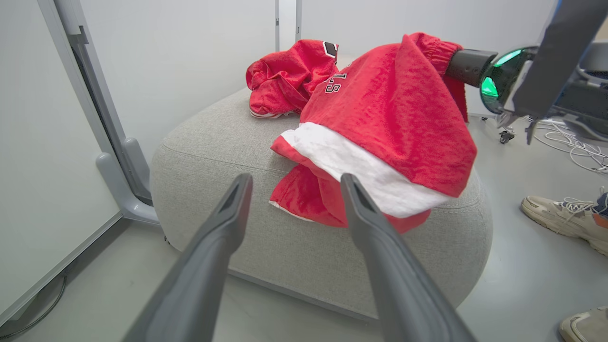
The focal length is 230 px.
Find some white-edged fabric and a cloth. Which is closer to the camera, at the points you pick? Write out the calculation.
White-edged fabric: pixel (402, 197), depth ~ 16.7 cm
Cloth: pixel (283, 76), depth ~ 37.3 cm
Depths: 16.7 < 37.3
Closer to the camera: white-edged fabric
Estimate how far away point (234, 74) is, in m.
1.004
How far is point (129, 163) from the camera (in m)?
0.599
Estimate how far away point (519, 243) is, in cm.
61.4
